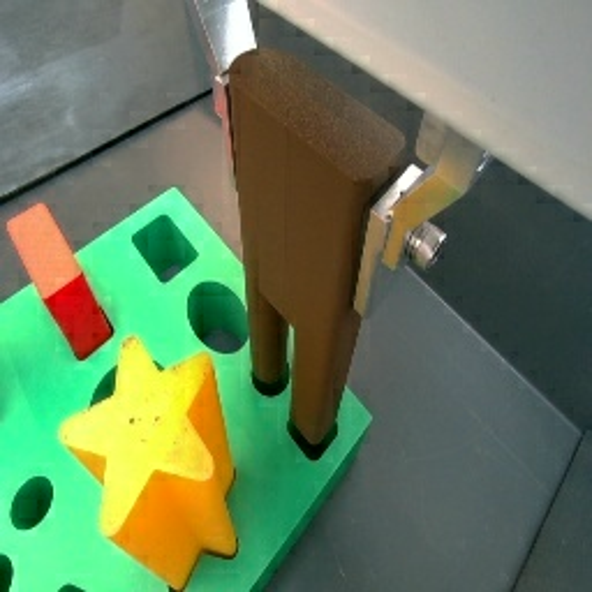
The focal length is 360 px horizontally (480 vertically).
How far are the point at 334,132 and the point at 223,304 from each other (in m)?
0.20

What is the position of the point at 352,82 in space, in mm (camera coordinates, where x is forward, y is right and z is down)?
(344, 61, -154)

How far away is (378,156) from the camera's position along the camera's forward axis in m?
0.10

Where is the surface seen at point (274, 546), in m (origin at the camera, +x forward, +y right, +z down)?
(0.196, -0.008, 0.103)

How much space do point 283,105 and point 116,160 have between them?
1.208 ft

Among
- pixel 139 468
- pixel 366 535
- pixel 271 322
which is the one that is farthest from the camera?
pixel 366 535

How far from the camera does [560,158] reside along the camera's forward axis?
62 mm

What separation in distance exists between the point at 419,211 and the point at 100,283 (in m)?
0.25

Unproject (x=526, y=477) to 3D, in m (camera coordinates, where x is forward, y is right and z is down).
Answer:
(0.268, 0.178, 0.102)

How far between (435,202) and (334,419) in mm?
137

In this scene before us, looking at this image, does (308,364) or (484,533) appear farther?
(484,533)

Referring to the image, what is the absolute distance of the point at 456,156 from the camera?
87 mm

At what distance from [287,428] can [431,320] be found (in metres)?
0.17

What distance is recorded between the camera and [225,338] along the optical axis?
0.31m

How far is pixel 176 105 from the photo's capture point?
462mm

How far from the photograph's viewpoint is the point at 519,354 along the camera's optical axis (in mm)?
305

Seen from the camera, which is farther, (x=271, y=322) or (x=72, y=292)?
(x=72, y=292)

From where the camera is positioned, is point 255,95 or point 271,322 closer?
point 255,95

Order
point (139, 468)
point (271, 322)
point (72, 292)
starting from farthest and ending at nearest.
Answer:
point (72, 292) → point (271, 322) → point (139, 468)

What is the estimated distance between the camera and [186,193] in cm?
39.5

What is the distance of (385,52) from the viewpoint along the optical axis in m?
0.08

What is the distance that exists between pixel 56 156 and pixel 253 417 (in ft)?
1.10

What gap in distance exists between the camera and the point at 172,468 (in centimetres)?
11.6
